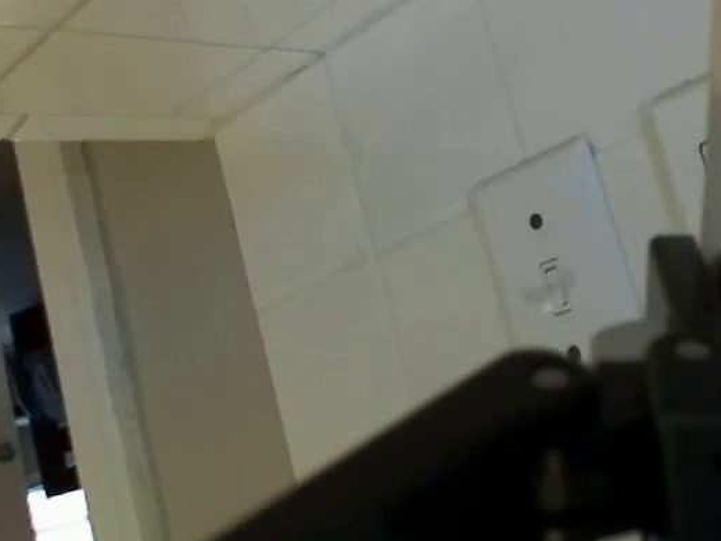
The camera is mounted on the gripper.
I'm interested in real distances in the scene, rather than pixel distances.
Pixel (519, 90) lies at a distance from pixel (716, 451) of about 38 centimeters.
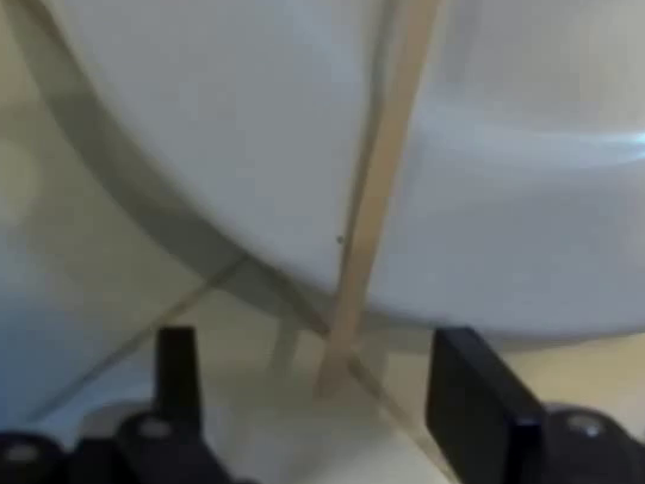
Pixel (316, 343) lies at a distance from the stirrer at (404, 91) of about 6 centimeters.
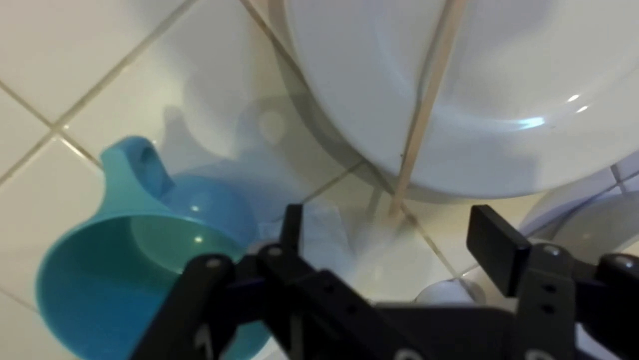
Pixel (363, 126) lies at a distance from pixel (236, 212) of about 7 centimeters.
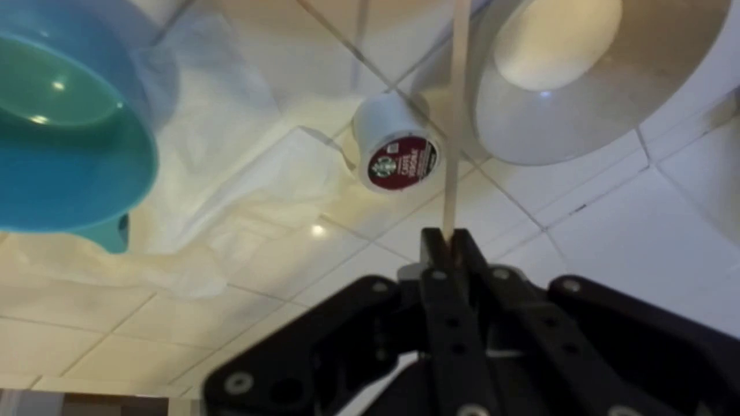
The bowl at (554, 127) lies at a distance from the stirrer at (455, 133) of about 17 centimeters.
